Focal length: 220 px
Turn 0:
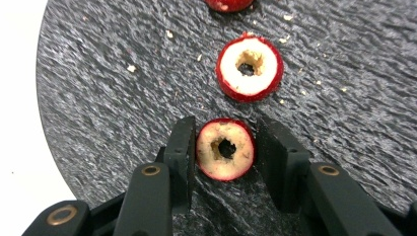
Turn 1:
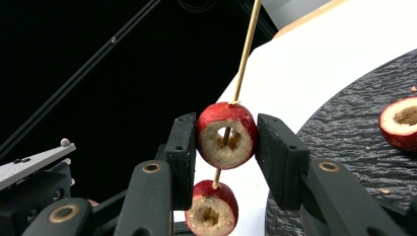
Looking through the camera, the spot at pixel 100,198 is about 1144 mm away.
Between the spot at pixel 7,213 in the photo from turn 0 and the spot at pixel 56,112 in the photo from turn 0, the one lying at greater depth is the spot at pixel 7,213 in the photo from turn 0.
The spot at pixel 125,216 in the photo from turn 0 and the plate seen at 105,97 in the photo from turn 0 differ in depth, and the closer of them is the spot at pixel 125,216 in the photo from turn 0.
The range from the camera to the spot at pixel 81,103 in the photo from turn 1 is 1100 mm.
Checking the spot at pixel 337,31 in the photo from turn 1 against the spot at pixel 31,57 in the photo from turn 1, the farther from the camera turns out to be the spot at pixel 31,57 in the photo from turn 1.
